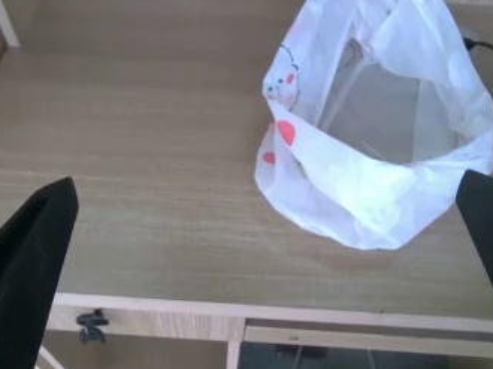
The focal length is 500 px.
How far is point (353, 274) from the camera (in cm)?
45.4
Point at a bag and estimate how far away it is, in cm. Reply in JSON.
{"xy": [380, 133], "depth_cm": 54.3}
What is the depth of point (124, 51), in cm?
61.6
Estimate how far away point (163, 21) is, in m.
0.650
